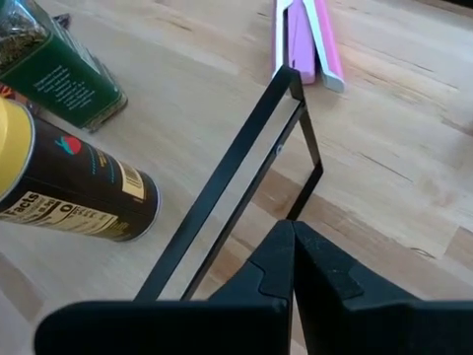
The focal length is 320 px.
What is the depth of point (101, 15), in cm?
50.6
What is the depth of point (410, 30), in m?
0.369
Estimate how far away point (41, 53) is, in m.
0.178
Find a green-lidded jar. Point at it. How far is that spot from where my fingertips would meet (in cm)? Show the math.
Where the fingertips would meet: pixel (292, 233), depth ≈ 10.9 cm
Green-lidded jar: pixel (23, 49), depth ≈ 17.1 cm
Forward = object depth − fingertip depth = 17.1 − 10.9 = 6.2 cm
Right of the fingertips ≈ -14.0 cm
Down from the fingertips ≈ -8.9 cm
Total distance = √(forward² + right² + down²) = √(6.2² + (-14.0)² + (-8.9)²) = 17.7 cm
